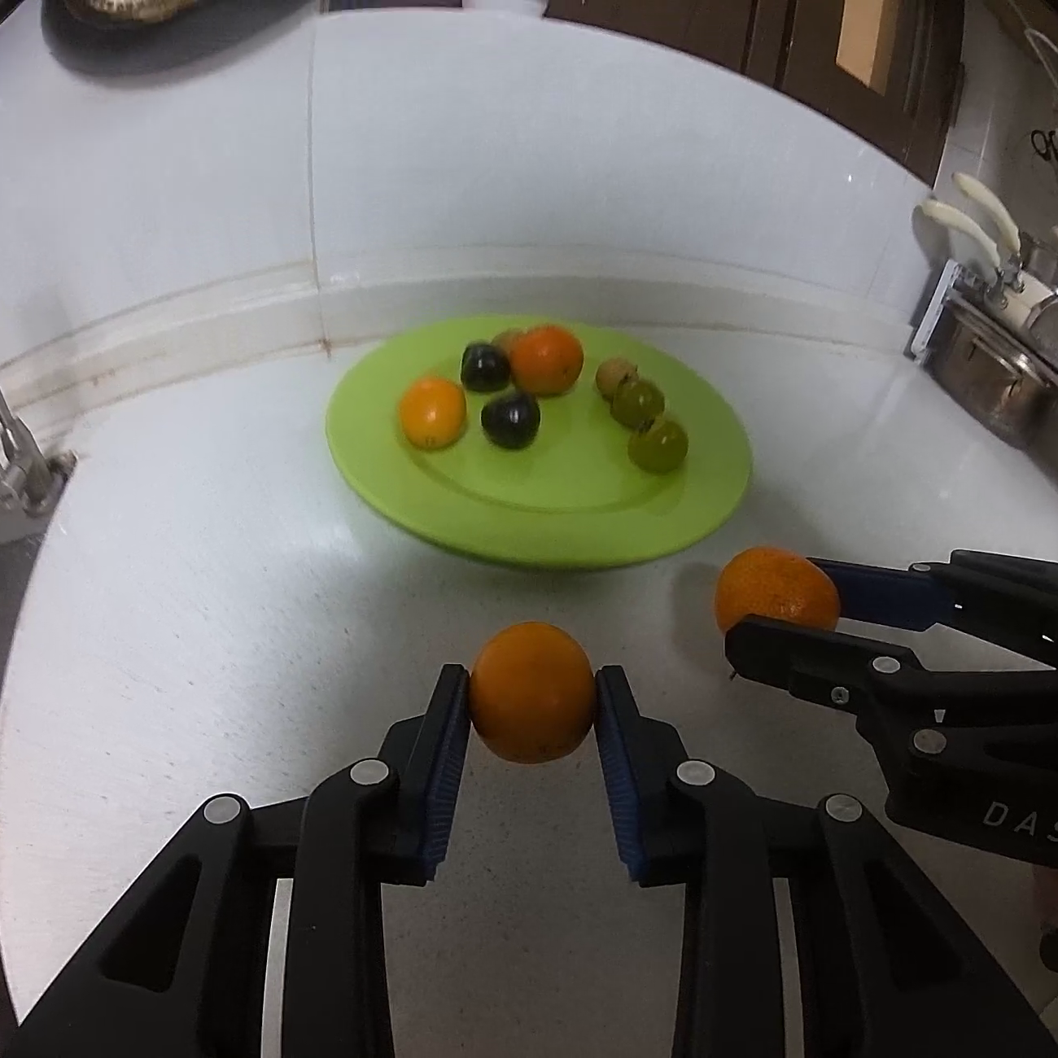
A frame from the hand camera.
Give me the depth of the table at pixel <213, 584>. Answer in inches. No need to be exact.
7in

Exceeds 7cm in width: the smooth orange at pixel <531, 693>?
nope

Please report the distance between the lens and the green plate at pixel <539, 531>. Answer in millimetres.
194mm

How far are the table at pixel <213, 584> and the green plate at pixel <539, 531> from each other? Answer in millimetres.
136mm

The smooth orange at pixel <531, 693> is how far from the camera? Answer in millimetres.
104mm

